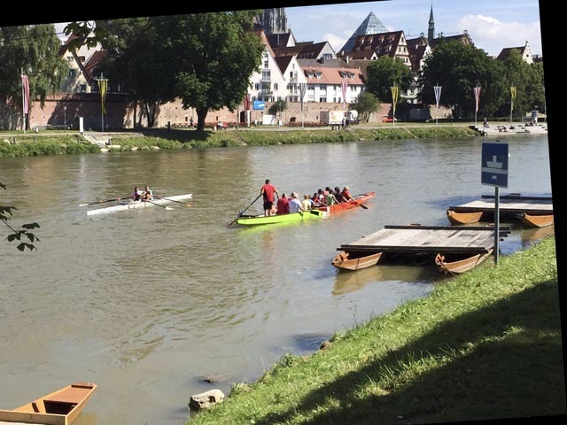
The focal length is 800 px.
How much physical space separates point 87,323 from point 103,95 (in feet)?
151

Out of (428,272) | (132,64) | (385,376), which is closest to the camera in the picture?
(385,376)

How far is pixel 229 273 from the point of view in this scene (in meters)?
16.7

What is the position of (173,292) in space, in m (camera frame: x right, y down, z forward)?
(-2.06, 1.50, 14.98)

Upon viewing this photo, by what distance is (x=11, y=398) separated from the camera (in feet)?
31.9

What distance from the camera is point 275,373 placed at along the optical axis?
948 centimetres

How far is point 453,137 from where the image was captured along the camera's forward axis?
71375mm

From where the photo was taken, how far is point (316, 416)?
6160mm

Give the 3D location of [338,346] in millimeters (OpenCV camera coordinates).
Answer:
(680, 1649, 9836)

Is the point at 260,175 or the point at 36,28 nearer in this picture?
the point at 260,175

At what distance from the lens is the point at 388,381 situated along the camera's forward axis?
21.5ft

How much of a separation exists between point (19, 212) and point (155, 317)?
1421 cm

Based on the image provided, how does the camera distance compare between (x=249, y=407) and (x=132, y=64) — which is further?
(x=132, y=64)

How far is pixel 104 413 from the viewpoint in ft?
29.9

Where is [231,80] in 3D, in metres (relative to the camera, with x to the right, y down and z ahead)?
(-3.85, -9.83, 59.41)

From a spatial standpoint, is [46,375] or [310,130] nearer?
[46,375]

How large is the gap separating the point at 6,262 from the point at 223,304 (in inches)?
255

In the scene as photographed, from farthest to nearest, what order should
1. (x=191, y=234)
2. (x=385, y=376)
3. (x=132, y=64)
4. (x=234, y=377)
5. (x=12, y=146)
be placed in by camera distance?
(x=132, y=64)
(x=12, y=146)
(x=191, y=234)
(x=234, y=377)
(x=385, y=376)

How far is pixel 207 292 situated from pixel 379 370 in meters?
8.23

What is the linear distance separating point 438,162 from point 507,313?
3699 cm

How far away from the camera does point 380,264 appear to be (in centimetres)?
1662

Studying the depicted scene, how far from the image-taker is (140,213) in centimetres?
2550

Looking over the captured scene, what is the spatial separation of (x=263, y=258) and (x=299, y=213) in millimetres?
5330
